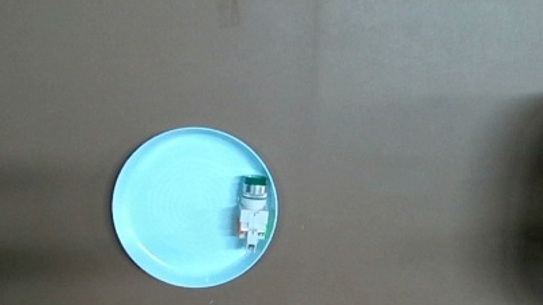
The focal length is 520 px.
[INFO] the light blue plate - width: 18.6 cm
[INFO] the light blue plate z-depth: 59.2 cm
